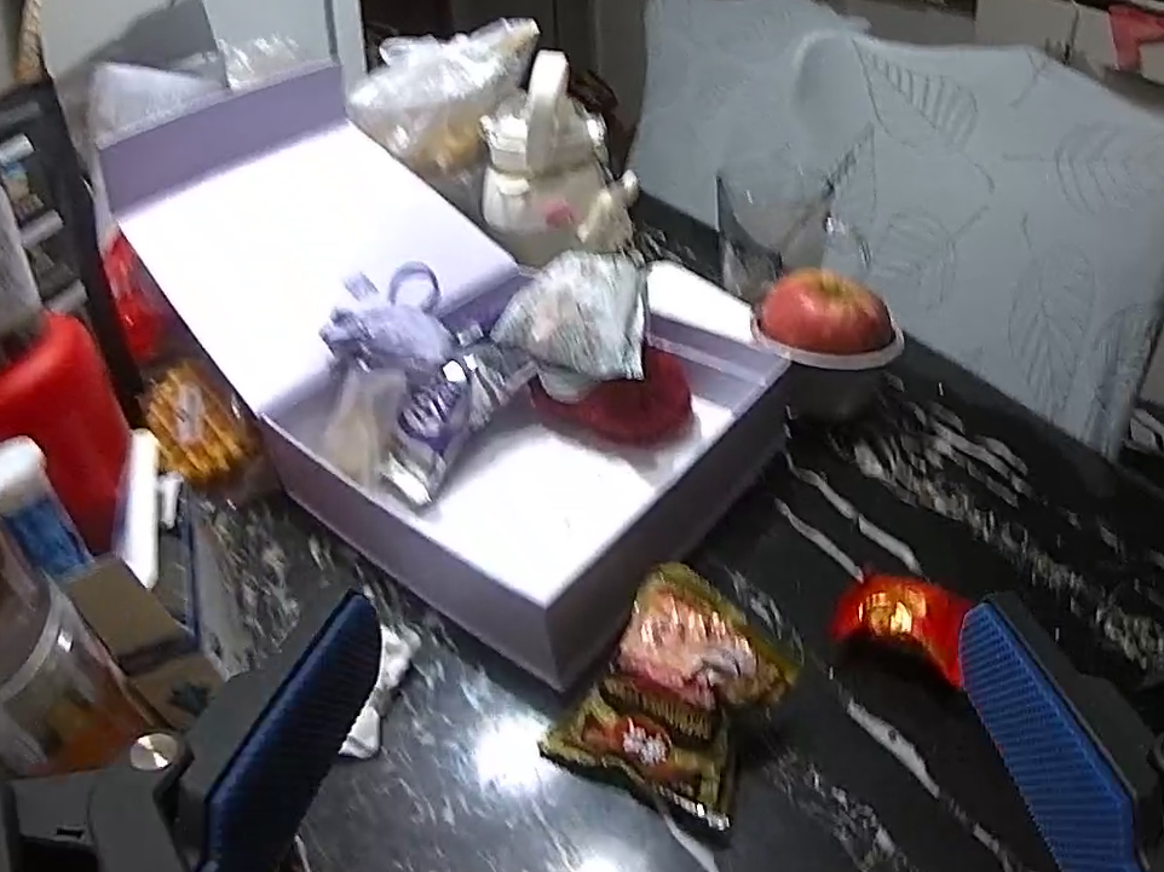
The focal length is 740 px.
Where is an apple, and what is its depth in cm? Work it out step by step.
Pixel: (824, 315)
Endpoints: (768, 295), (893, 336)
Size in the image = √((893 − 768)² + (336 − 295)²) = 132 px
Real size ≈ 8.0 cm
Depth = focal length × real size ÷ size in the image = 740 × 8.0 ÷ 132 = 44.8 cm
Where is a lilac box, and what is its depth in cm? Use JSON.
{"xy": [253, 200], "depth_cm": 47.3}
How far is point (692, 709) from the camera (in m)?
0.256
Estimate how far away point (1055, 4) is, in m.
1.410
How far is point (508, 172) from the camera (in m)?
0.526
